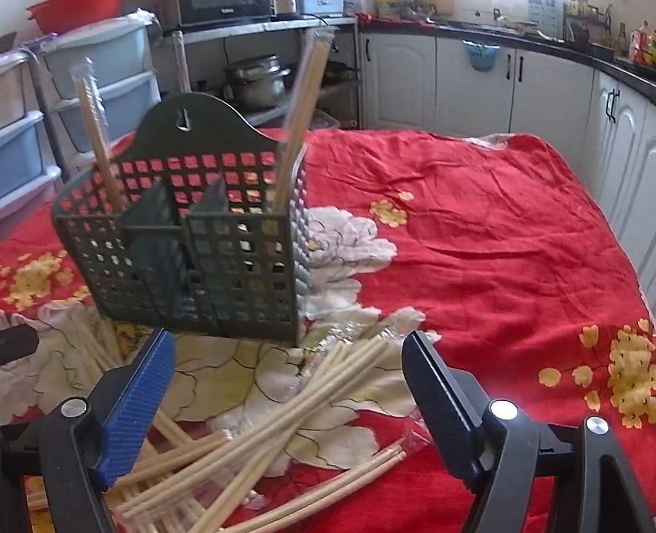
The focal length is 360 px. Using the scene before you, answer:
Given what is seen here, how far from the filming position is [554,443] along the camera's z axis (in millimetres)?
66

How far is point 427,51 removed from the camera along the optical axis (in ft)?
5.014

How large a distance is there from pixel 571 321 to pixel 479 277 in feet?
0.289

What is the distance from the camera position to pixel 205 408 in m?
0.203

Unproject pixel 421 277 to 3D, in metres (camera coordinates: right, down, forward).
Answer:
(0.076, 0.010, 0.286)

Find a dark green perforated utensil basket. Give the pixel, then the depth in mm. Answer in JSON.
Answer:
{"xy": [199, 257], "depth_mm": 207}

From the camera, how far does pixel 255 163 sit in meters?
0.245

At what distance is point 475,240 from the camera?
324 mm

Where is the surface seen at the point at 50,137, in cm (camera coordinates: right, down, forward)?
(-71.9, -33.2, 69.2)

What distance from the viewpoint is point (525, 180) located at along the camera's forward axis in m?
0.409

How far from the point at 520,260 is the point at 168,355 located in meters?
0.295

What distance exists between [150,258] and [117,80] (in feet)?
2.777

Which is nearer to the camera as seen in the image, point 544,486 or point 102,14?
point 544,486

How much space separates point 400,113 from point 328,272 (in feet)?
5.875

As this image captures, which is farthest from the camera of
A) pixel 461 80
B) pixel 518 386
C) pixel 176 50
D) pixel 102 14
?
pixel 461 80

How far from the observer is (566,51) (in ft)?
3.842

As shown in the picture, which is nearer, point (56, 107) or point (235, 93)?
point (56, 107)

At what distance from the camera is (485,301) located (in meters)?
0.260

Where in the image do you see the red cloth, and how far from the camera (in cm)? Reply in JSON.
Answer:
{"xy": [497, 268], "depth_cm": 28.7}
